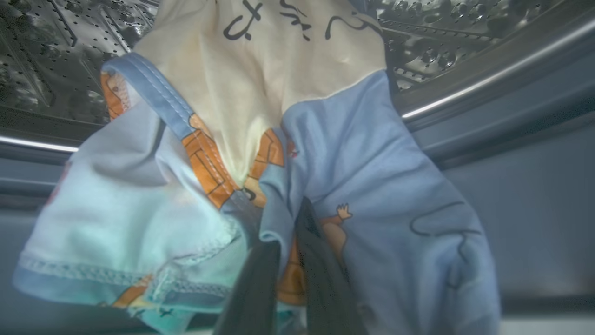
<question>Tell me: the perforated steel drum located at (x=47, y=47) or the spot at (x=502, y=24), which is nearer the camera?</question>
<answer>the spot at (x=502, y=24)</answer>
